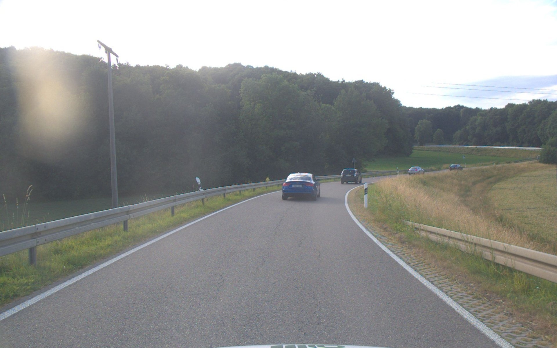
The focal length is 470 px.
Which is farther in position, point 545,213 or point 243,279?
point 545,213

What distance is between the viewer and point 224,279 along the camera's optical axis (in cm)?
672

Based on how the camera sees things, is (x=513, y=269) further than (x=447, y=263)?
No

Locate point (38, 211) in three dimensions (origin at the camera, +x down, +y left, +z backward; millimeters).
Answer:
(6111, 38745, -74169)

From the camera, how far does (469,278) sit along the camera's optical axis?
23.2 ft

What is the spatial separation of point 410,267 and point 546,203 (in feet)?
172

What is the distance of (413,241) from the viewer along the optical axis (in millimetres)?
10477

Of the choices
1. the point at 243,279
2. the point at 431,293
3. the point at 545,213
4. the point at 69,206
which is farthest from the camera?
the point at 69,206

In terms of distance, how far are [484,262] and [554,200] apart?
54.7 metres

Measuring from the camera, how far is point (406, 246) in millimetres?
9918

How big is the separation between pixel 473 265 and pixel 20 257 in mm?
6935

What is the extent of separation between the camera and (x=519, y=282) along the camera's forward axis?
6437 mm

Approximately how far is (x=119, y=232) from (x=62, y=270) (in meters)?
3.78

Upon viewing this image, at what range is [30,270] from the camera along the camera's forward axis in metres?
6.58

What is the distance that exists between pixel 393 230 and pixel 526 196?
179 feet

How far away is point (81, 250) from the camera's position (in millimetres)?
8554

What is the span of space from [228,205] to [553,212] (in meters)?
37.8

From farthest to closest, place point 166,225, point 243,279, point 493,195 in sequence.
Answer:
point 493,195, point 166,225, point 243,279

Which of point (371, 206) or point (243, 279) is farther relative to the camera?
point (371, 206)

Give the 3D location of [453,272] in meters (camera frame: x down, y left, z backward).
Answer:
(1.54, -2.73, -7.52)

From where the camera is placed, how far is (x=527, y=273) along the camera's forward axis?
6.42 m

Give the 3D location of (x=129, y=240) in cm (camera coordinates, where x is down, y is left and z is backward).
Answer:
(140, 326, -995)

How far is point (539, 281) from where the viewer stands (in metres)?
6.40
